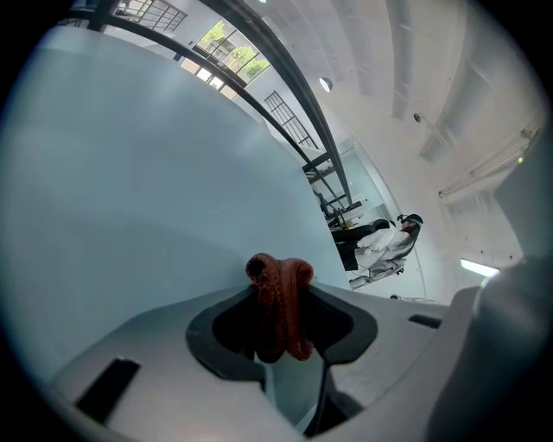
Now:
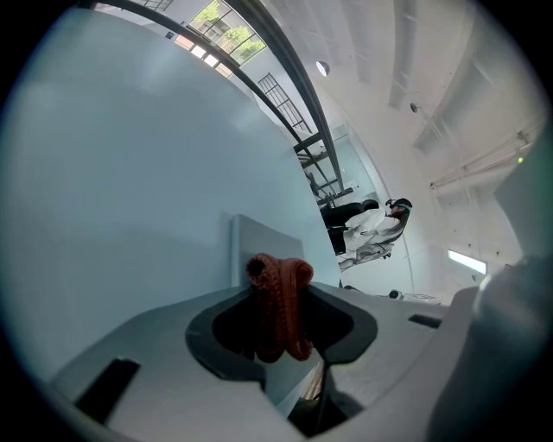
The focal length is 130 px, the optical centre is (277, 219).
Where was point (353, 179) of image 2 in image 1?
[361, 192]
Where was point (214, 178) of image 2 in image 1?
[236, 229]
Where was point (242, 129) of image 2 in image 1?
[256, 162]
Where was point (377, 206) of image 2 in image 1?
[387, 226]
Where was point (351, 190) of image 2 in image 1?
[359, 204]
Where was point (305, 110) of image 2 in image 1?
[310, 125]
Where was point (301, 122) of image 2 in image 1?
[308, 138]
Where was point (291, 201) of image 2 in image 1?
[305, 232]
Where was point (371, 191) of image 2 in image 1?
[380, 203]
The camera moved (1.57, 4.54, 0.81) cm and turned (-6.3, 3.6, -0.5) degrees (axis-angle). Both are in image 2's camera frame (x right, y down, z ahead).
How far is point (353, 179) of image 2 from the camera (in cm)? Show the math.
Match in image 1: (361, 192)
Lens distortion: too large to triangulate
Depth by eye: about 442.1 cm
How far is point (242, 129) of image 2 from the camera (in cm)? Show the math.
Match in image 1: (256, 162)
Lens distortion: too large to triangulate
Depth by eye: about 26.4 cm
